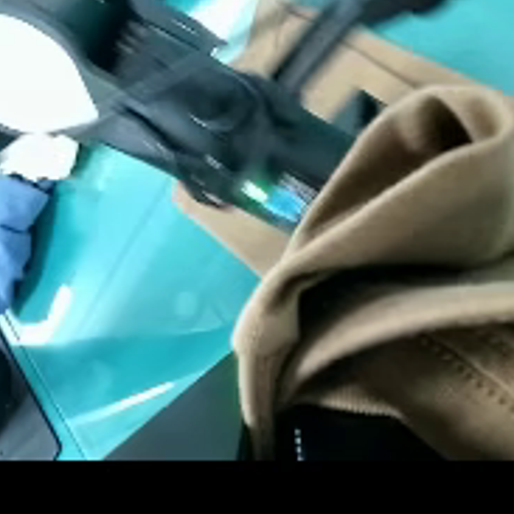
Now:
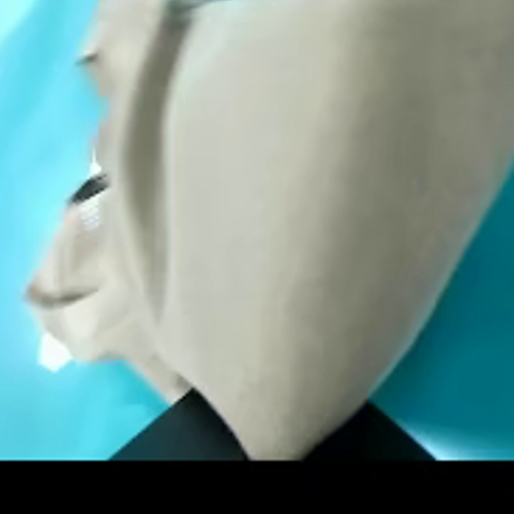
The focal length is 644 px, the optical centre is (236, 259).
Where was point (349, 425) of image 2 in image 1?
on the gripper
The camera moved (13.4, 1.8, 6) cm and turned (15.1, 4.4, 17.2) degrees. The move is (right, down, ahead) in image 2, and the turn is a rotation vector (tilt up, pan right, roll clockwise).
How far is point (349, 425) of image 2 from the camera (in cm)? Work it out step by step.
Same point in image 1: it moves with the camera, so can't triangulate
Depth by eye ≈ 11.4 cm
